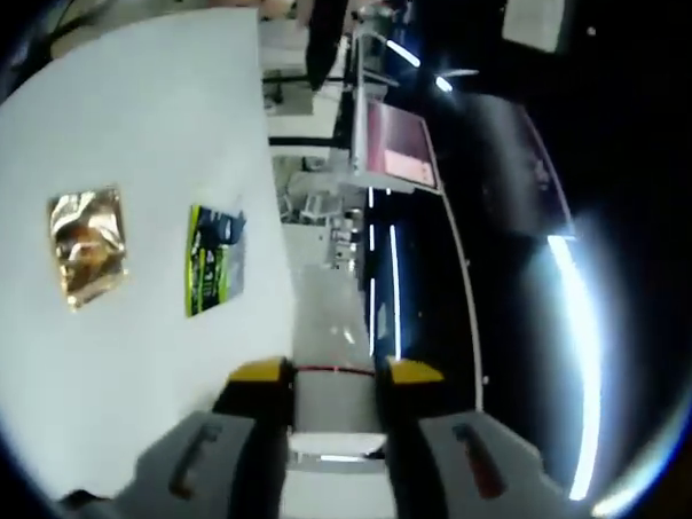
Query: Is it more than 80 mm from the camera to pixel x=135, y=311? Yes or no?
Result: yes
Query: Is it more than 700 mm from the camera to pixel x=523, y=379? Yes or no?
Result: yes
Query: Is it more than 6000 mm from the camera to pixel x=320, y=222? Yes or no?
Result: no
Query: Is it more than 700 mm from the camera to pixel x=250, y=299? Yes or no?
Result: no
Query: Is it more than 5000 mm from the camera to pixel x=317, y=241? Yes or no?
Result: no
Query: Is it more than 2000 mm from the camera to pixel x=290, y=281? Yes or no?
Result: no
